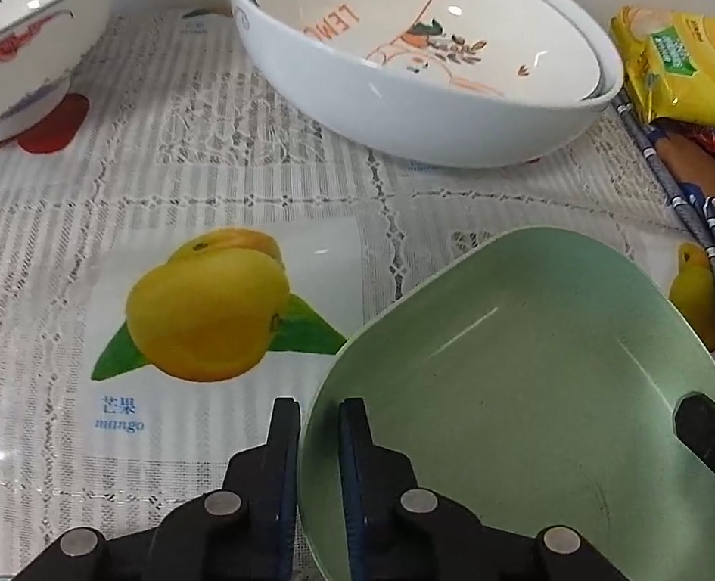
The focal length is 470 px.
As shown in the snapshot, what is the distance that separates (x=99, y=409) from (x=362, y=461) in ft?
0.317

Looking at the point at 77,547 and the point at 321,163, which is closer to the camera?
the point at 77,547

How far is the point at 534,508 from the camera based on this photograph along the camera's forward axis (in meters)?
0.141

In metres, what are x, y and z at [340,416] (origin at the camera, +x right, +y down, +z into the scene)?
(-0.004, 0.031, 0.110)

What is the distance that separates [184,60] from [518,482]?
26.6 centimetres

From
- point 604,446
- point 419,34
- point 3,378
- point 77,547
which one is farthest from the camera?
point 419,34

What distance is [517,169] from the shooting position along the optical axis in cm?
22.9

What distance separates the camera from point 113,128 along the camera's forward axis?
0.646ft

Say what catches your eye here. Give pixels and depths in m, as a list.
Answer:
- green plate (520, 374): 0.159 m

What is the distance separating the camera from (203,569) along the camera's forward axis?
0.059 m

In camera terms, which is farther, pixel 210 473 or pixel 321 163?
pixel 321 163

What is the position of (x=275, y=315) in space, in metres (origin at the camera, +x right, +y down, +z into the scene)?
(-0.028, 0.009, 0.159)

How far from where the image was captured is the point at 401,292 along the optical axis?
0.175 metres

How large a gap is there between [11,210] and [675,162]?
38.5 cm

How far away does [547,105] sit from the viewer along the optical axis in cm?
14.7

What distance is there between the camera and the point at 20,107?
0.160 meters

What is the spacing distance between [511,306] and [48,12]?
0.207 m

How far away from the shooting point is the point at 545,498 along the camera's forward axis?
0.469 feet
